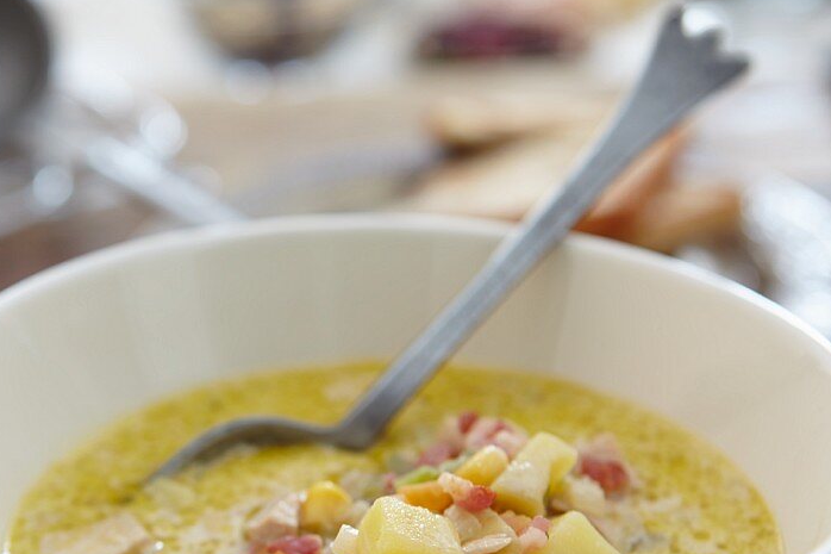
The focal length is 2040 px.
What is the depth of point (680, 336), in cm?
34.2
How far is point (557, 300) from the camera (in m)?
0.360
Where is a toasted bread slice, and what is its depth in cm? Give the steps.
Location: (537, 179)
Edges: (414, 192), (668, 175)
Size in the image = sqrt((668 - 414)**2 + (192 - 175)**2) = 255 px
True size ~ 6.9 cm
Depth = focal length * true size / size in the image = 2040 * 6.9 / 255 = 55.2 cm
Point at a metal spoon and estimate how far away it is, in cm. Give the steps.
Location: (520, 254)
Edges: (154, 474), (735, 55)
Size in the image = sqrt((735 - 154)**2 + (474 - 55)**2) = 716 px
True size ~ 12.5 cm
Depth = focal length * true size / size in the image = 2040 * 12.5 / 716 = 35.6 cm
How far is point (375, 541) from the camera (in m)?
0.284
